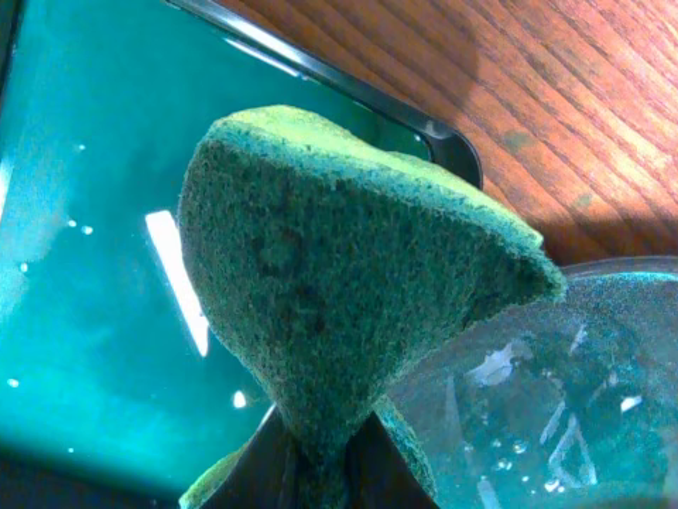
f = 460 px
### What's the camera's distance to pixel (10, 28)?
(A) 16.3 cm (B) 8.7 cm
A

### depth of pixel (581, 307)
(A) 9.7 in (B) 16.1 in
A

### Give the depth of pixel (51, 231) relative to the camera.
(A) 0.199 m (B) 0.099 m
A

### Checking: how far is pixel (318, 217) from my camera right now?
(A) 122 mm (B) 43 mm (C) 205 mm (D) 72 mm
D

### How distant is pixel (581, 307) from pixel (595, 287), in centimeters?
1.3 cm

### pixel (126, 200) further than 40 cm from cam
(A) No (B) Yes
A

